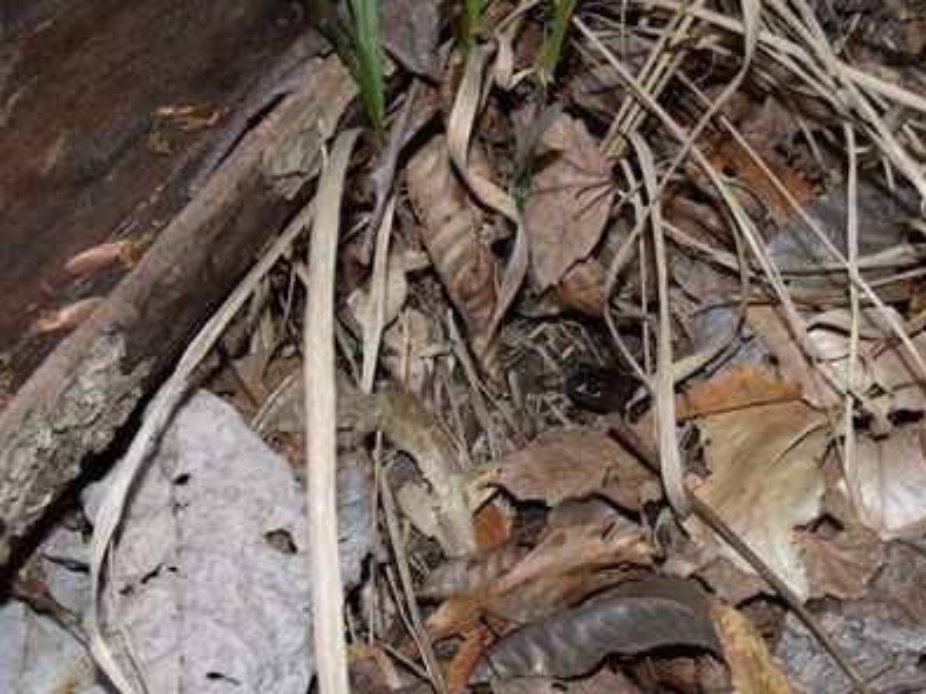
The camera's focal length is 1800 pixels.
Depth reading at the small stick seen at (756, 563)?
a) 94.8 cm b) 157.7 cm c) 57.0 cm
c
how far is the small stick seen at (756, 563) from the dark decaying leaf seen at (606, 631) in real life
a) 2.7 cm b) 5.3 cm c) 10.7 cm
b
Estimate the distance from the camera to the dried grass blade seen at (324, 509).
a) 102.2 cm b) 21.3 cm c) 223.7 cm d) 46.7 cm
d
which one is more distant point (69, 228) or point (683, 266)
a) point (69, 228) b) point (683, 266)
b
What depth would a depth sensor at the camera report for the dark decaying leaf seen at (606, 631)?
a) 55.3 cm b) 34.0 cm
a
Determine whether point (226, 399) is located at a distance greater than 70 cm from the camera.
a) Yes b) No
b
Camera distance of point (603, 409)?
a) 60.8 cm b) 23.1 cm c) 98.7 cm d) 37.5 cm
a
